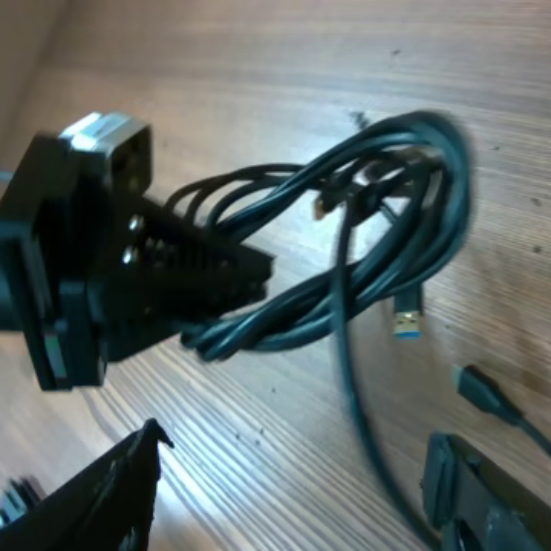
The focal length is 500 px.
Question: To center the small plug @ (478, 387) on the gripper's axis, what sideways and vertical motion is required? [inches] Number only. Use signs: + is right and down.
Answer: +4.4, +4.9

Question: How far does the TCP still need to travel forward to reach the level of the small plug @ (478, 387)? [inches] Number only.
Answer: 7.2

